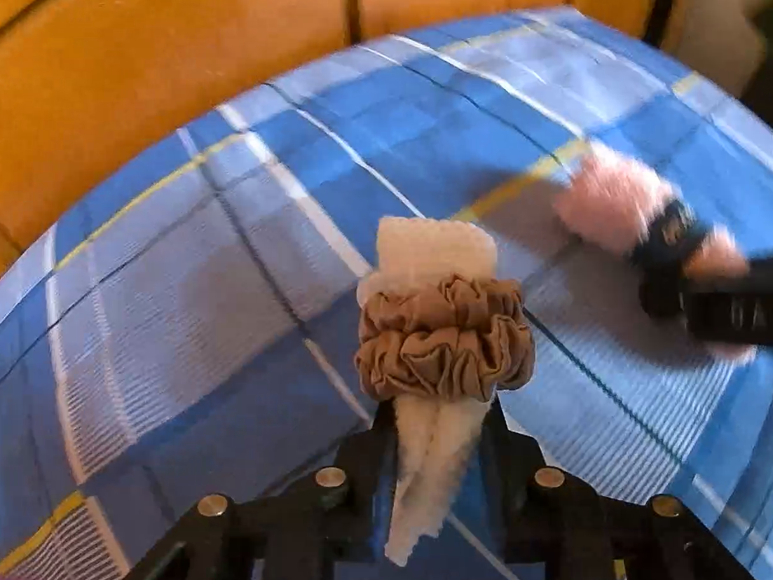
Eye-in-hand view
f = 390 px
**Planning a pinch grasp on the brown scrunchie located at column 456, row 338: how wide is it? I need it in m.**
My estimate is 0.034m.

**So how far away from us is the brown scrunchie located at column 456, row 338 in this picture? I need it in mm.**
Its depth is about 103mm.

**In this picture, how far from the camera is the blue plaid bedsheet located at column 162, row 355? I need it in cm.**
I'd say 14.5cm.

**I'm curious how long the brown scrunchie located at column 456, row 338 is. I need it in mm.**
It comes to about 50mm.

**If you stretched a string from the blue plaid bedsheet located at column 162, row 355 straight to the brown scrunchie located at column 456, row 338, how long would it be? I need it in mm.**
Straight line: 138mm.

